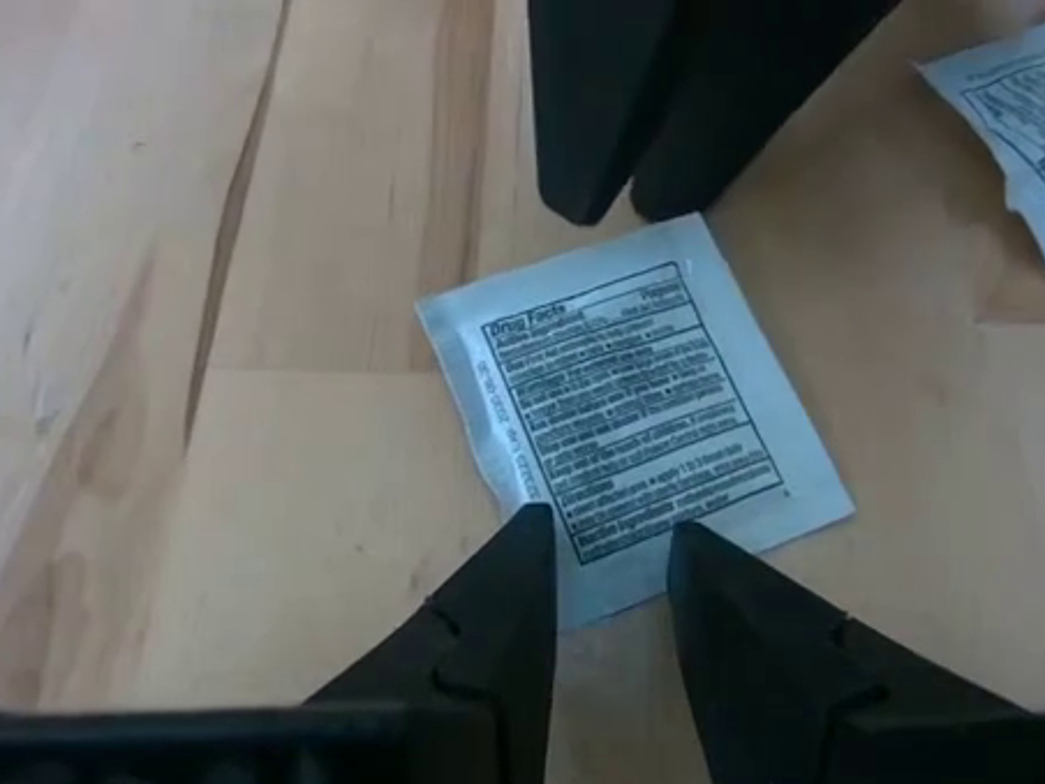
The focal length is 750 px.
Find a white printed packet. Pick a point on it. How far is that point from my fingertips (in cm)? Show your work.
Where the fingertips would meet: at (619, 553), depth ≈ 11.0 cm
White printed packet: at (632, 415), depth ≈ 12.0 cm
Ahead = object depth − fingertip depth = 12.0 − 11.0 = 1.0 cm
Right of the fingertips ≈ 0.3 cm
Down from the fingertips ≈ -2.0 cm
Total distance = √(ahead² + right² + down²) = √(1.0² + 0.3² + (-2.0)²) = 2.3 cm
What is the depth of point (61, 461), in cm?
11.4
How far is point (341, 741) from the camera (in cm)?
3.5
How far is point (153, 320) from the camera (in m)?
0.124
